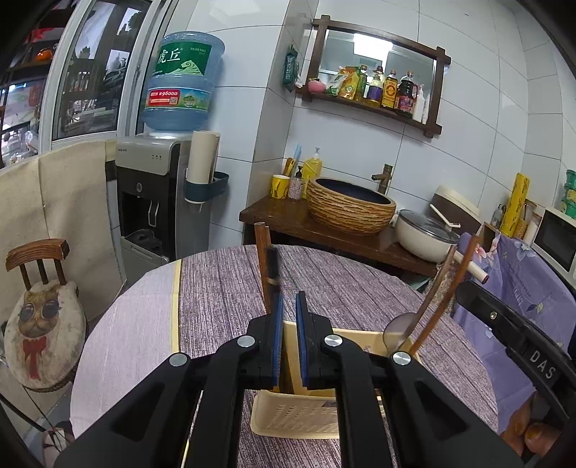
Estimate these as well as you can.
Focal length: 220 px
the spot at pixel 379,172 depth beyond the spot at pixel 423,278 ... 29.6 centimetres
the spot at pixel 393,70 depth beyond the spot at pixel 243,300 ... 35.8 centimetres
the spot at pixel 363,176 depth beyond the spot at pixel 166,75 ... 59.5 centimetres
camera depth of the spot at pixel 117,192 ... 67.2 centimetres
